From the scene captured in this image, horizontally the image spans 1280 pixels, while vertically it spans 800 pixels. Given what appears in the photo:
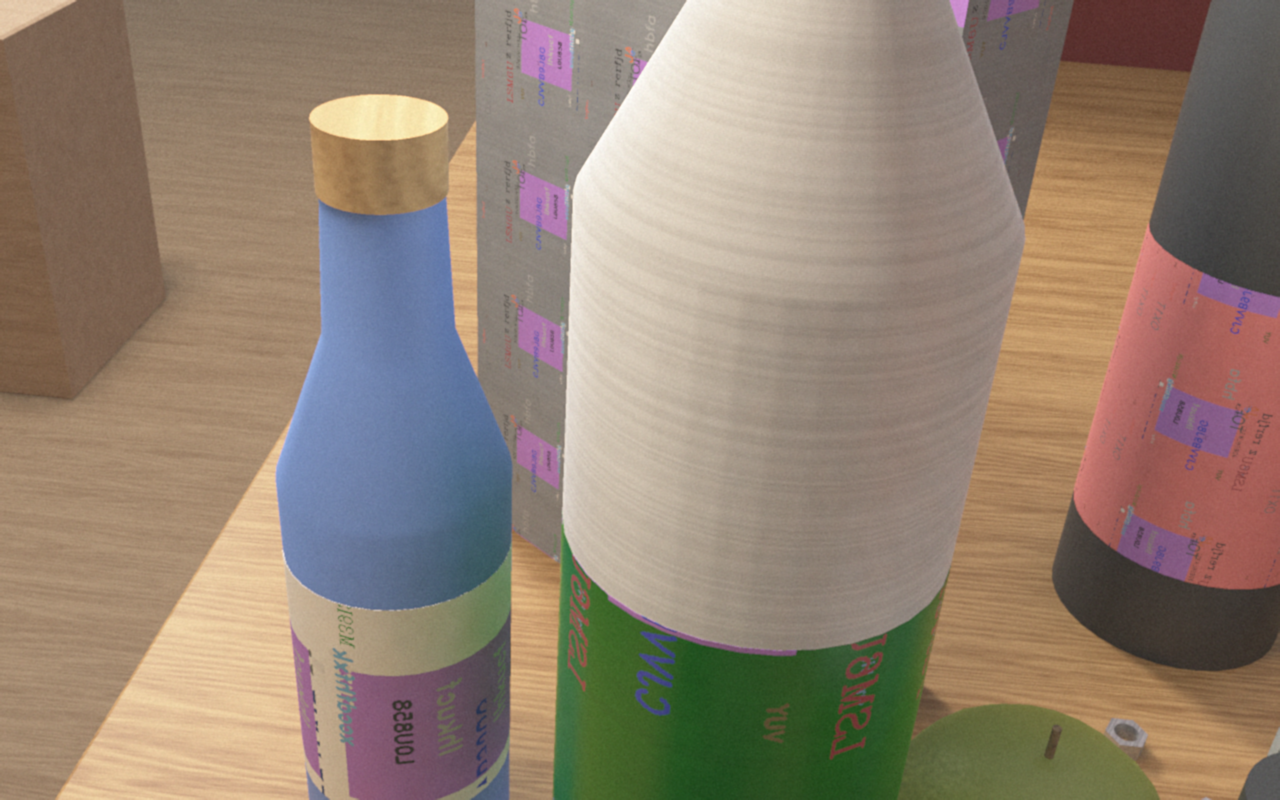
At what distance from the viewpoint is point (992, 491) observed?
23.13 inches

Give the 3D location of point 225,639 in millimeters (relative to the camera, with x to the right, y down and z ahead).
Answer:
(-152, 88, 475)

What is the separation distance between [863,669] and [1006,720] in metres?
0.111

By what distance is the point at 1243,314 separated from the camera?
422mm

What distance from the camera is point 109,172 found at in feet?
6.728

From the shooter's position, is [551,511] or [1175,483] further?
[551,511]

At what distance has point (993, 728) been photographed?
0.355 m

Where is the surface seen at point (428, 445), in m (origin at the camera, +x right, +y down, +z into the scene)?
(-0.050, 0.011, 0.308)

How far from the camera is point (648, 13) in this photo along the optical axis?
0.389 m

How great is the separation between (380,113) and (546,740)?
23.8 centimetres

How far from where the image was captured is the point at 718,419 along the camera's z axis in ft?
0.764

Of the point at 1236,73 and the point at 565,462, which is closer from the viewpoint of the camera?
the point at 565,462

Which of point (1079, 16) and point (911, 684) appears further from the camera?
point (1079, 16)

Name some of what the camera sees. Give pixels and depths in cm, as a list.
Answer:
- nut (1127, 733): 45.7 cm

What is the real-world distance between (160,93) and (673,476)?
3.327m

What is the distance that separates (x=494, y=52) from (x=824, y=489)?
10.32 inches

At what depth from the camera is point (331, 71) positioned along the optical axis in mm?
3475

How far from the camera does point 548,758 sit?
43.5 centimetres
